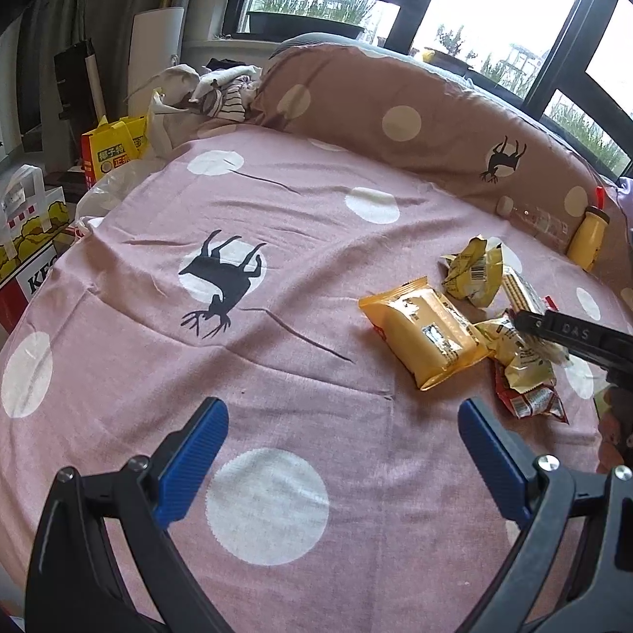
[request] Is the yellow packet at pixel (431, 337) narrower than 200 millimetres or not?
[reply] Yes.
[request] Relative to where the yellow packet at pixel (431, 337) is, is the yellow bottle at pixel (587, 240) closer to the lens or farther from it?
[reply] farther
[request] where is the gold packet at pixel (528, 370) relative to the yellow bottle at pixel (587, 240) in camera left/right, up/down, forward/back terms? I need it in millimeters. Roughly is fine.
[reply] left 345, down 203 and back 238
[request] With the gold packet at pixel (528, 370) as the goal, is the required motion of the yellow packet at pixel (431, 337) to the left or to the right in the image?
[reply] right
